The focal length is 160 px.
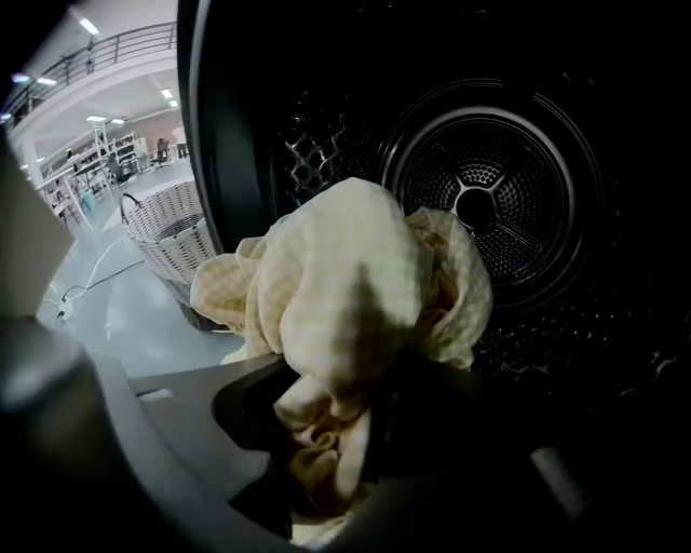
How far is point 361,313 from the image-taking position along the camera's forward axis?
63mm

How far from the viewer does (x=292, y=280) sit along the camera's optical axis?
0.073 m

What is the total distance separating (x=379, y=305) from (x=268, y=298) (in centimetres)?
5.1

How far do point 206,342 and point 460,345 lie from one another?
0.654m

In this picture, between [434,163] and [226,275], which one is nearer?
[226,275]

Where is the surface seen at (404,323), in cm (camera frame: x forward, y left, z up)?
(6.7, -2.8, -2.4)

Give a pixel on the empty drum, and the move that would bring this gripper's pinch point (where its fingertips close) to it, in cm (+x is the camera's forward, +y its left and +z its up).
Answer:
(486, 206), offset (17.9, -34.0, 19.7)

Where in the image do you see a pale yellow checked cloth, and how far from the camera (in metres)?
(356, 293), 0.064 metres

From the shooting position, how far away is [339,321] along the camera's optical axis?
6.1 centimetres

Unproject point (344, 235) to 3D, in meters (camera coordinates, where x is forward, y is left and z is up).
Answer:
(0.070, -0.002, 0.015)

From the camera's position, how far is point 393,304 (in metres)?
0.067

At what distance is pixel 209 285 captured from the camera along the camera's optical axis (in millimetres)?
85

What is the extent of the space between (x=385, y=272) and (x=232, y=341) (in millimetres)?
583

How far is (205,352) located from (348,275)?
615mm

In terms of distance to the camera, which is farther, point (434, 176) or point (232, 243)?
point (434, 176)

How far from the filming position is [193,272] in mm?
280

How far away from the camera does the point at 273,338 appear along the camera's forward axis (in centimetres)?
7.3

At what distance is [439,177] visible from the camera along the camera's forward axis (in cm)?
33.0

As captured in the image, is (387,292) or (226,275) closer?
(387,292)
